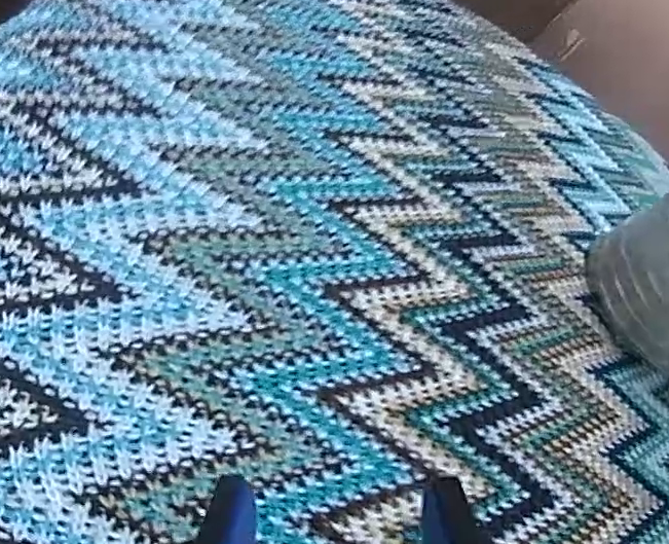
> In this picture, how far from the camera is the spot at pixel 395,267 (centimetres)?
about 24.5 cm
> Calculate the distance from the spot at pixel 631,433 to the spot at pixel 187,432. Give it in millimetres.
about 218 mm
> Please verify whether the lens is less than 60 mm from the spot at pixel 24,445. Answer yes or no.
no
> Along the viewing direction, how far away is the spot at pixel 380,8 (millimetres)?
about 358 mm
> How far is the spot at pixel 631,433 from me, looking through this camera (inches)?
about 10.9 in
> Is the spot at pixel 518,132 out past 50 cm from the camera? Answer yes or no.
no
